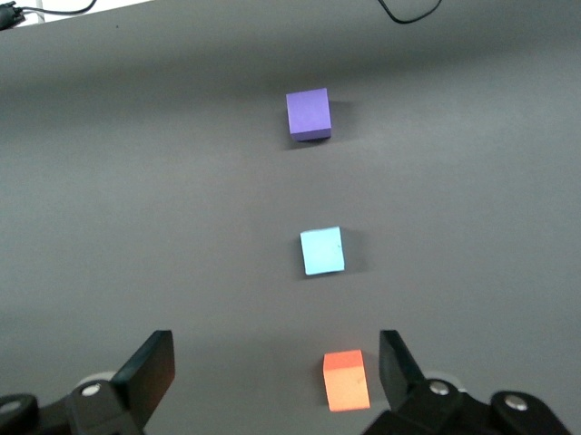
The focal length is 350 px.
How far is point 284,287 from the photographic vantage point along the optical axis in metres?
0.585

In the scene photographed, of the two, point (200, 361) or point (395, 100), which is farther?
point (200, 361)

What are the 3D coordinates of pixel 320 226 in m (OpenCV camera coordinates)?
(0.044, 0.012, 0.577)

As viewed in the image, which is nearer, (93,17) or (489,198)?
(489,198)

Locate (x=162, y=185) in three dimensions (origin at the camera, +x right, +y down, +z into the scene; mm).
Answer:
(-225, -58, 606)

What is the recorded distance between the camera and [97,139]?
0.620m

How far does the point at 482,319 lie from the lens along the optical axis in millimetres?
548

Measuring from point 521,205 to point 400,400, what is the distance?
53.5cm

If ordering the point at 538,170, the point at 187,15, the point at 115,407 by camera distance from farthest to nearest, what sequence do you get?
the point at 187,15, the point at 538,170, the point at 115,407

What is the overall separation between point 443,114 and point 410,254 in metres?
0.227

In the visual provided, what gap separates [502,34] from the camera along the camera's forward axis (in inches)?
21.18

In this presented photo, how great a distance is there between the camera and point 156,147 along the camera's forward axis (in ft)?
1.990

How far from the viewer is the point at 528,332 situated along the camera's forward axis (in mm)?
541

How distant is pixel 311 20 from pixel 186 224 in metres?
0.399

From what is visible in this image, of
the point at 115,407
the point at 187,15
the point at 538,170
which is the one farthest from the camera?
the point at 187,15

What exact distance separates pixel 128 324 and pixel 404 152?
0.556 metres

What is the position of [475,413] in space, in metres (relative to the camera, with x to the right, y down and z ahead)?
(0.052, 0.056, 0.099)

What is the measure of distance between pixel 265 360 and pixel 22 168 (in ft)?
1.843

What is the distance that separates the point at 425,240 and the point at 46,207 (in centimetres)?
66.5

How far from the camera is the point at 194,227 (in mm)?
601

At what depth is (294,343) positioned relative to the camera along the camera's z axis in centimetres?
58.5

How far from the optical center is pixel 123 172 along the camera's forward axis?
0.615 metres

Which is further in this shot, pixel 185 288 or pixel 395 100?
pixel 185 288
